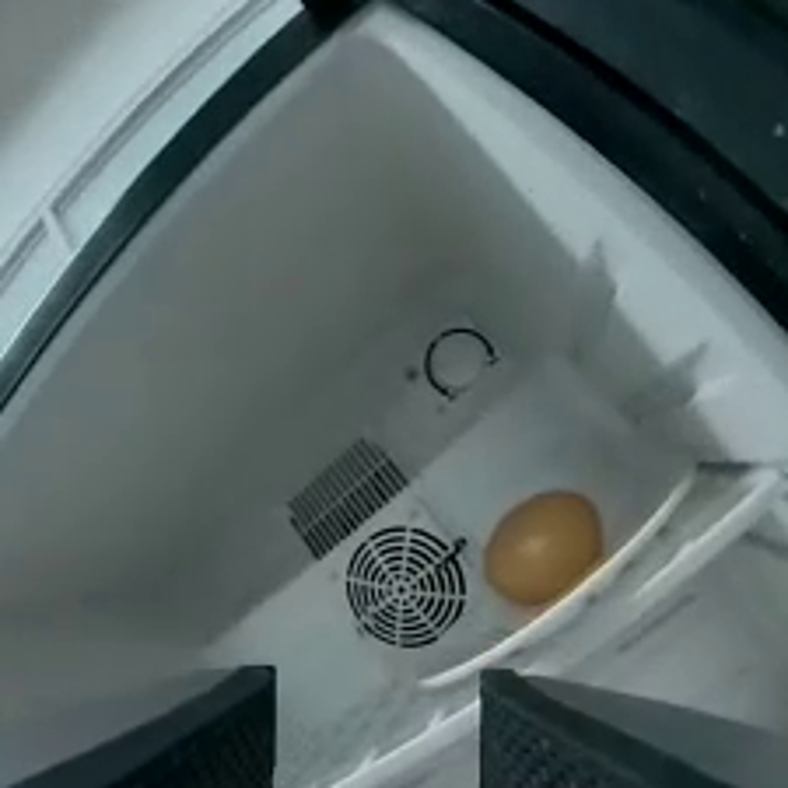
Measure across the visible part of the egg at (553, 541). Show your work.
Actual size ≈ 5.3 cm
Edges: (487, 583), (597, 514)
Apparent size = √((597 − 487)² + (583 − 514)²) = 130 px
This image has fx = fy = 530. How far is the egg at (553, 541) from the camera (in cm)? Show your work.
Distance from the camera = focal length × actual size / apparent size = 530 × 5.3 / 130 = 21.6 cm
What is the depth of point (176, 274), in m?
0.19
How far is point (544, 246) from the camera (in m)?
0.17
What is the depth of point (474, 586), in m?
0.32
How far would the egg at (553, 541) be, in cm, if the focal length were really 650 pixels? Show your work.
Distance from the camera = focal length × actual size / apparent size = 650 × 5.3 / 130 = 26.5 cm
